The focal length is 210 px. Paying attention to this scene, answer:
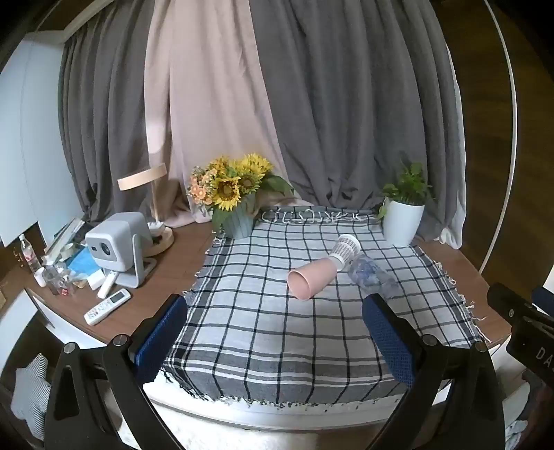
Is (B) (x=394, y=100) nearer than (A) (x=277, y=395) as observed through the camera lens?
No

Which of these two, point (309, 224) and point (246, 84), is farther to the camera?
point (309, 224)

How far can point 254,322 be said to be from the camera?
1.367 ft

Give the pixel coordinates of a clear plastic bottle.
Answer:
[372,275]

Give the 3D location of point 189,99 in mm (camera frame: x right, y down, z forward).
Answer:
(-296, -472, 587)

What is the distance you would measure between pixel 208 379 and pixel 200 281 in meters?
0.272

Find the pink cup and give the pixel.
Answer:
(311, 278)

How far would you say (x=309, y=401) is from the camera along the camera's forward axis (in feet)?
1.118

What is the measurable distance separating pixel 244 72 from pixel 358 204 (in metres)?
0.628

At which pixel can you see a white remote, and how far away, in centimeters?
(107, 306), 41.3 centimeters

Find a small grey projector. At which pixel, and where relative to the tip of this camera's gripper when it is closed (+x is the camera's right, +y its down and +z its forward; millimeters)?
(116, 244), offset (-394, -12, 294)

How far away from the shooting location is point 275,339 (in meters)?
0.377

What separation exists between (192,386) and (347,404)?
0.345 metres

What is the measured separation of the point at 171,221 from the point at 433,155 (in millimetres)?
1047

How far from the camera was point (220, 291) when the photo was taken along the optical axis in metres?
0.501

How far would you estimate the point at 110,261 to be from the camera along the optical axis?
0.445m

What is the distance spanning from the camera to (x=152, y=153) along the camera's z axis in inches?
27.40

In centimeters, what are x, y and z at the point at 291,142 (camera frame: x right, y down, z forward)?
(6.1, -32.6, 69.7)

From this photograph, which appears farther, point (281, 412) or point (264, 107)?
point (264, 107)

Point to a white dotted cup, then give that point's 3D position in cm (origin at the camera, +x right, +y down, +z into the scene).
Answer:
(344, 251), at (18.3, 4.2, 53.5)

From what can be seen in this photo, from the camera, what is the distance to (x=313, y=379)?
297 millimetres

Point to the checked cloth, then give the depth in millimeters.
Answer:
(263, 342), 371 millimeters

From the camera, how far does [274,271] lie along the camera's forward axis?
0.561m
